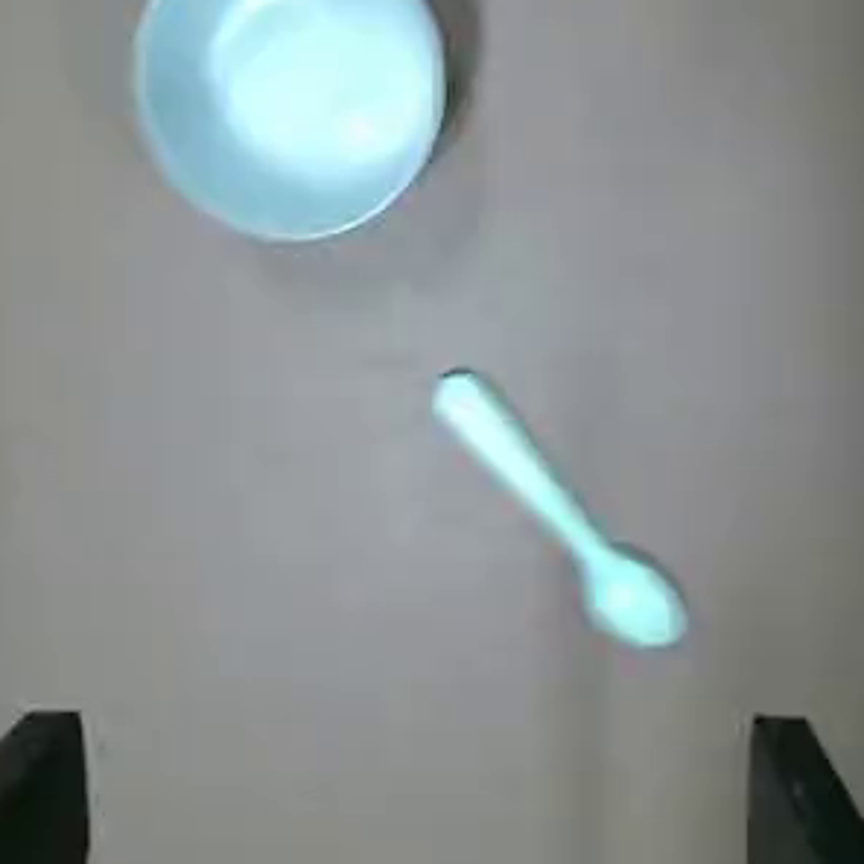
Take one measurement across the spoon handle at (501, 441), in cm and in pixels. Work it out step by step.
Physical size ≈ 10.6 cm
Endpoints: (441, 378), (602, 547)
Size in the image = √((602 − 441)² + (547 − 378)²) = 233 px
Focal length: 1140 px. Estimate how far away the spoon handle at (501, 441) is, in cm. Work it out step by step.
Distance = focal length × physical size ÷ size in the image = 1140 × 10.6 ÷ 233 = 51.9 cm
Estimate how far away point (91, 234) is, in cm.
51.2
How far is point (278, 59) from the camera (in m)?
0.475
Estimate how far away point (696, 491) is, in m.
0.502
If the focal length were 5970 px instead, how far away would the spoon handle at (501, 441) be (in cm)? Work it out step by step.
Distance = focal length × physical size ÷ size in the image = 5970 × 10.6 ÷ 233 = 271.6 cm
